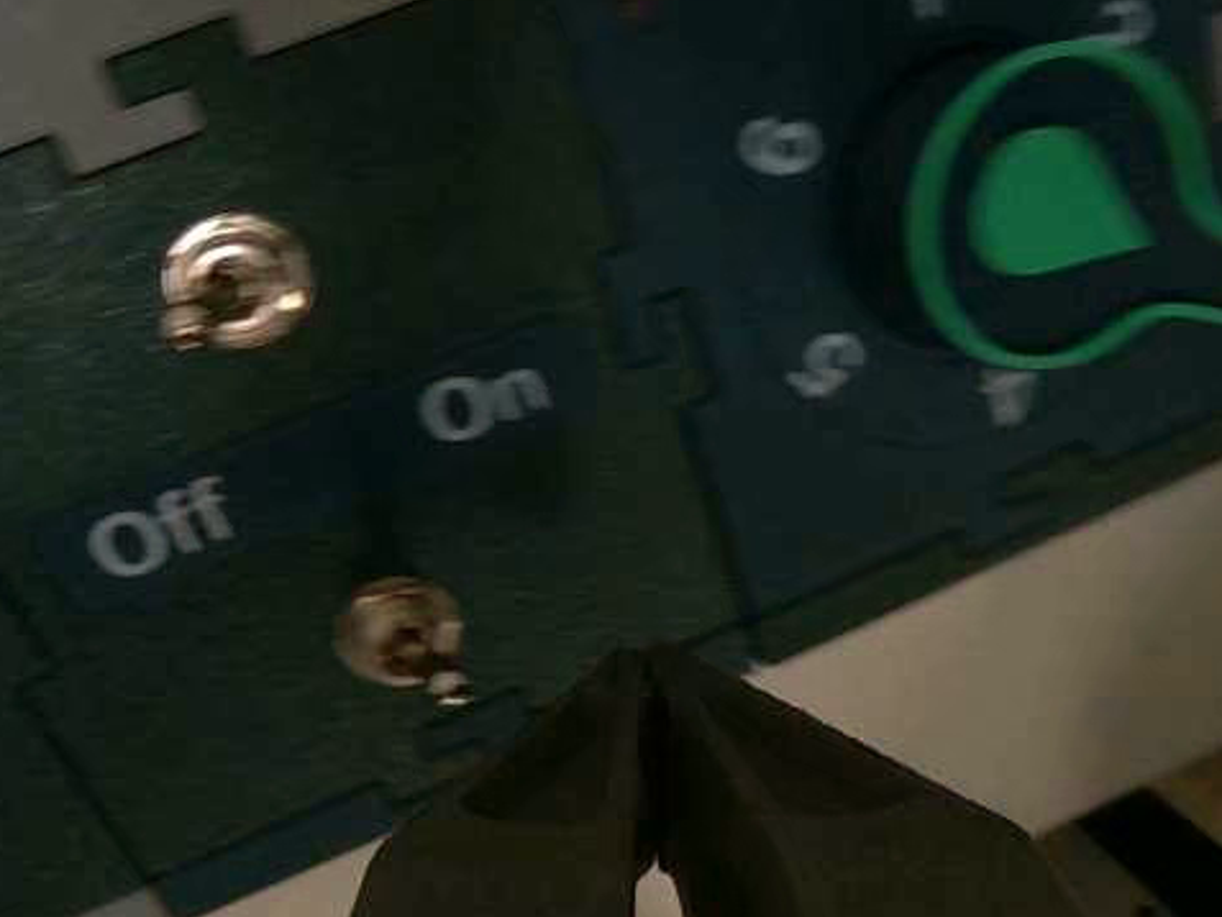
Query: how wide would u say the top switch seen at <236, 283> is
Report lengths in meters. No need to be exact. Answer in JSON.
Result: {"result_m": 0.02}
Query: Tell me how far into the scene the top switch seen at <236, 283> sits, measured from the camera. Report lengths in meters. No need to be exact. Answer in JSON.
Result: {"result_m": 0.14}
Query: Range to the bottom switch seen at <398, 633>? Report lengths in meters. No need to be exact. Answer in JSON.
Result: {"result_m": 0.16}
